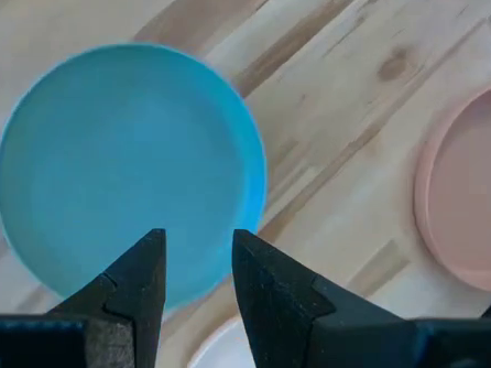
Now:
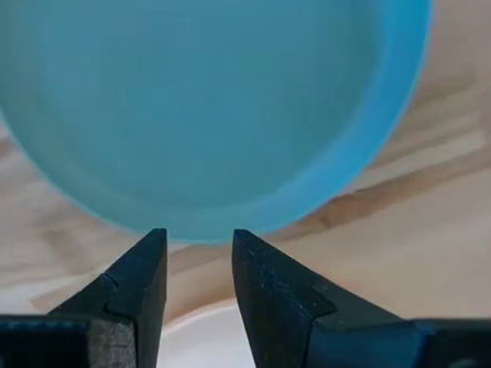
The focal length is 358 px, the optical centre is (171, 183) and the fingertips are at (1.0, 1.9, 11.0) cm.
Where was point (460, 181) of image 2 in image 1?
[315, 197]
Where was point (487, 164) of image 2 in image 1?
[322, 183]
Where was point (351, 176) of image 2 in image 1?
[256, 224]
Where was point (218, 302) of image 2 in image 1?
[218, 328]
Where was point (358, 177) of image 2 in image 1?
[260, 221]
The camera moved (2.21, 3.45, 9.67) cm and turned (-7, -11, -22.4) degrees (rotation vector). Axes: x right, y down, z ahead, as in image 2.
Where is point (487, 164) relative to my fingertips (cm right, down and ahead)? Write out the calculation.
In image 1: (322, 183)
Lens distortion: small
Without the rotation = (322, 183) rotated by (7, 11, 22.4) degrees = (405, 216)
Parallax in x = 405 - 487 = -82 px
Pixels from centre = 405 - 171 = 234 px
Depth = (focal length × move right - pixels from centre × move ahead) / parallax = (358 × 2.21 - 234 × 9.67) / (-82) = (791.18 - 2262.78) / (-82) = -1471.6 / (-82) = 17.9 cm
Right of the camera ≈ 16.0 cm
Down from the camera ≈ -1.0 cm
From the fingertips = (right, down, depth) - fingertips = (16.0, -1.0, 17.9) - (1.0, 1.9, 11.0) = (15.0, -2.9, 6.9) cm
Between the fingers? no
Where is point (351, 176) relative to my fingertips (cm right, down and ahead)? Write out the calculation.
In image 1: (256, 224)
Lens distortion: small
Without the rotation = (256, 224) rotated by (7, 11, 22.4) degrees = (315, 227)
Parallax in y = 227 - 176 = 51 px
Pixels from centre = 227 - 183 = 44 px
Depth = (focal length × move down - pixels from centre × move ahead) / parallax = (358 × 3.45 - 44 × 9.67) / 51 = (1235.1 - 425.48) / 51 = 809.62 / 51 = 15.9 cm
Right of the camera = (x - centre x) × depth / focal length = (351 - 171) × 15.9 / 358 = 8.0 cm
Down from the camera = (y - centre y) × depth / focal length = (176 - 183) × 15.9 / 358 = -0.3 cm
From the fingertips = (right, down, depth) - fingertips = (8.0, -0.3, 15.9) - (1.0, 1.9, 11.0) = (7.0, -2.2, 4.9) cm
Between the fingers? no
